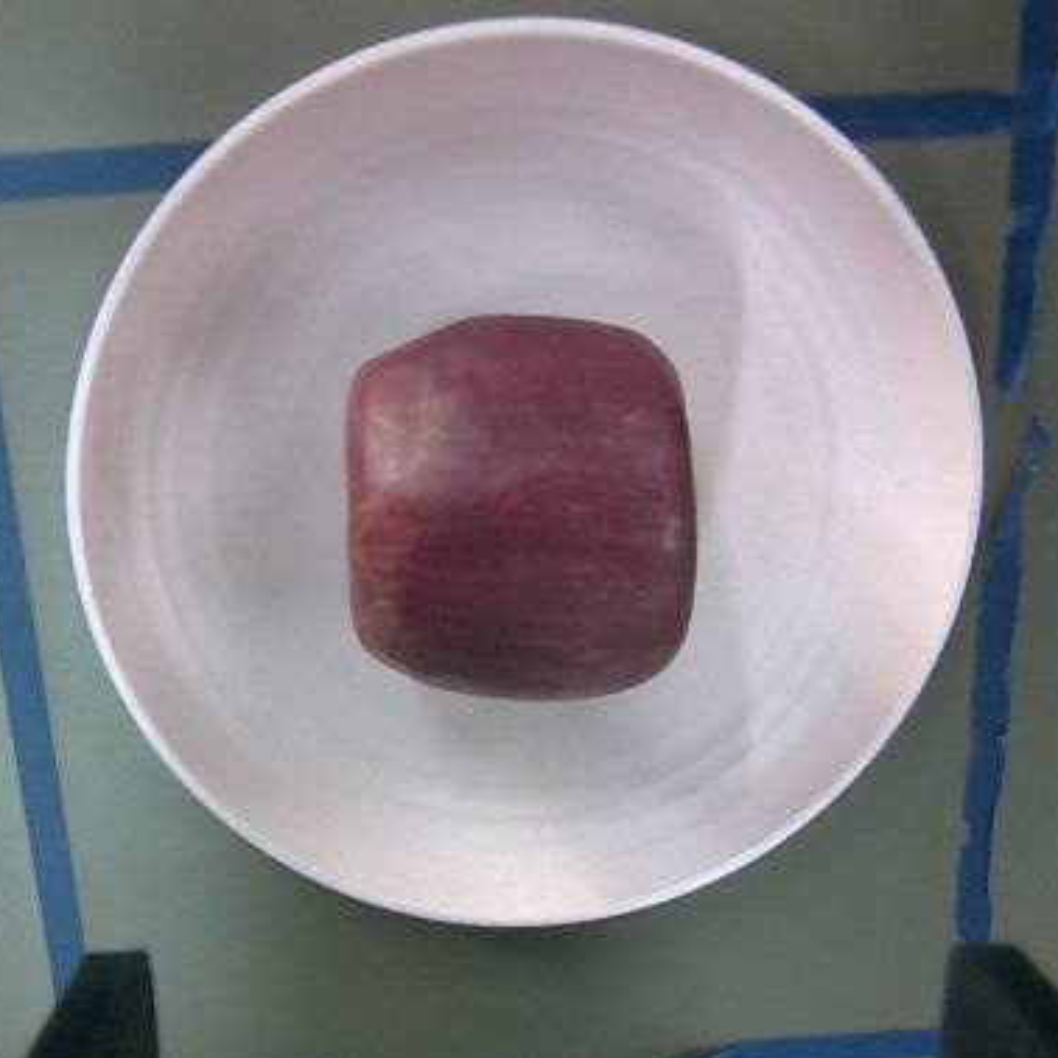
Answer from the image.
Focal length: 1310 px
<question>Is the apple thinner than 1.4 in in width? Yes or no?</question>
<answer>no</answer>
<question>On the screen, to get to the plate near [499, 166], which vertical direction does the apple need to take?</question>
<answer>up</answer>
